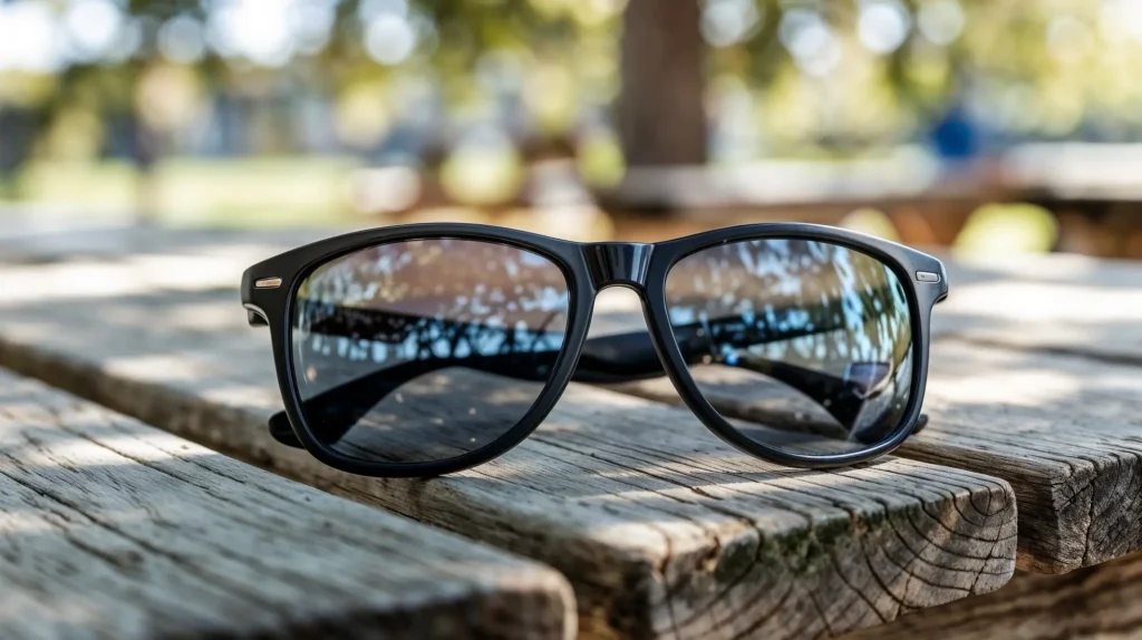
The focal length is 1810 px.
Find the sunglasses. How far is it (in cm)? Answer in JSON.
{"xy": [528, 321], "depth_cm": 38.5}
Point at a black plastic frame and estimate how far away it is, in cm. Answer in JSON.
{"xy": [579, 313], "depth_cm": 35.9}
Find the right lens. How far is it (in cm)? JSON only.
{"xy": [426, 346], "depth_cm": 38.5}
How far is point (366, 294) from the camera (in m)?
0.380
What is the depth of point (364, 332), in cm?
38.3
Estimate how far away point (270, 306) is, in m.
0.361
